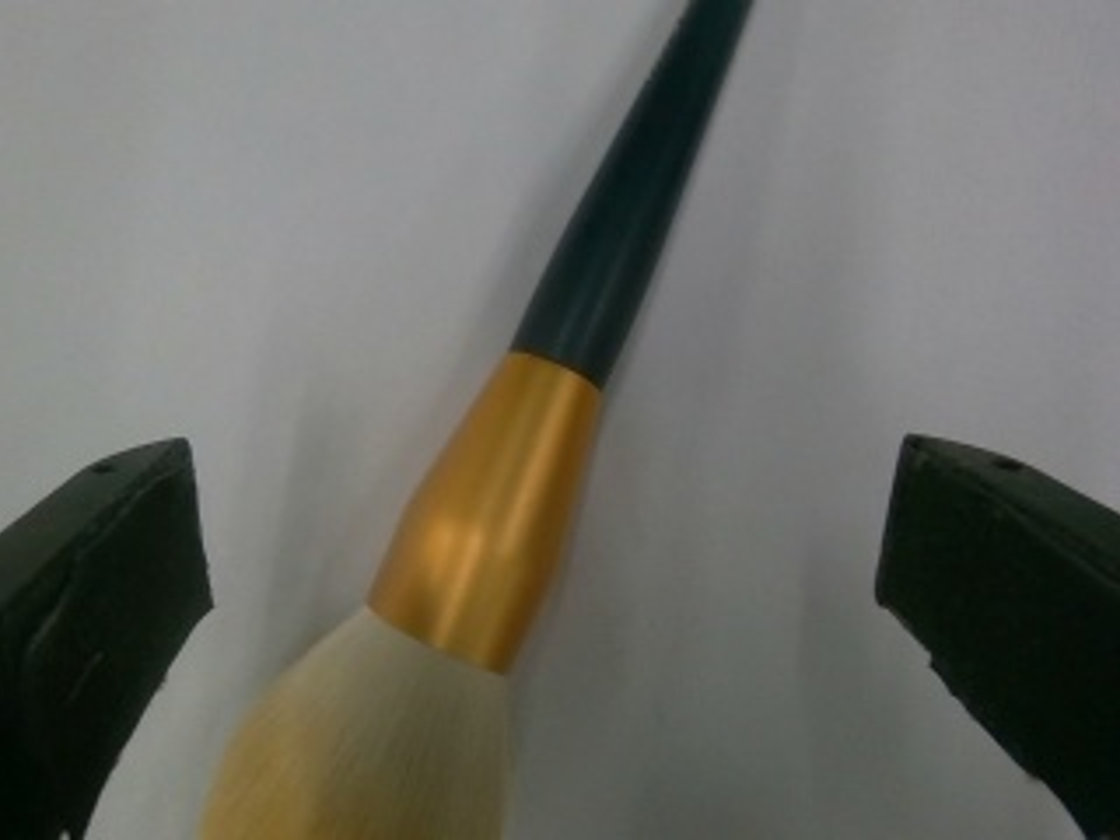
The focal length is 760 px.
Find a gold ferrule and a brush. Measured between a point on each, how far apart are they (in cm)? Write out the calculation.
Gold ferrule: pixel (460, 589), depth ≈ 10.7 cm
Brush: pixel (365, 754), depth ≈ 9.7 cm
Difference across the image ≈ 2.3 cm
Depth difference = 10.7 - 9.7 = 1.0 cm
Straight-line distance = √(difference across the image² + depth difference²) = √(2.3² + 1.0²) = 2.5 cm
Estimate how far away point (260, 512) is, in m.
0.132
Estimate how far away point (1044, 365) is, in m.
0.140
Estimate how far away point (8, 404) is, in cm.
13.2
